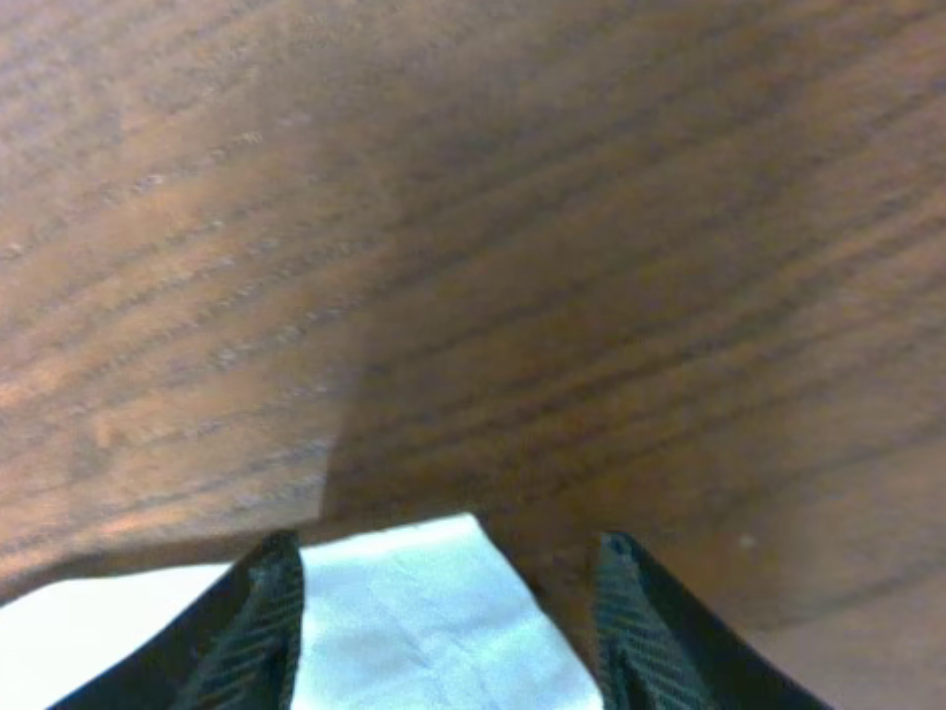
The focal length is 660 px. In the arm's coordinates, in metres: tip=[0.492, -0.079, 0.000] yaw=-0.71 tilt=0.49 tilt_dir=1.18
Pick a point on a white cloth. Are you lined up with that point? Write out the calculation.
White cloth: pixel (430, 638)
Where the gripper would land: (457, 566)
Error right in the image ≈ -0.004 m
Error up in the image ≈ -0.010 m
Image right, in the arm's axes = (cos(yaw), sin(yaw)) = (cos(-0.71), sin(-0.71)) = (0.758, -0.652)
Image up, in the arm's axes = (-sin(yaw), cos(yaw)) = (0.652, 0.758)
Move = error right · image right + error up · image up = -0.004 · (0.758, -0.652) + (-0.010) · (0.652, 0.758) = (-0.010, -0.005) m
Goal = tip + move = (0.492, -0.079) + (-0.010, -0.005) = (0.482, -0.084) m
Distance to move = √((-0.010)² + (-0.005)²) = 0.011 m
Lined up (within 0.02 m)? 0.011 < 0.02, so yes
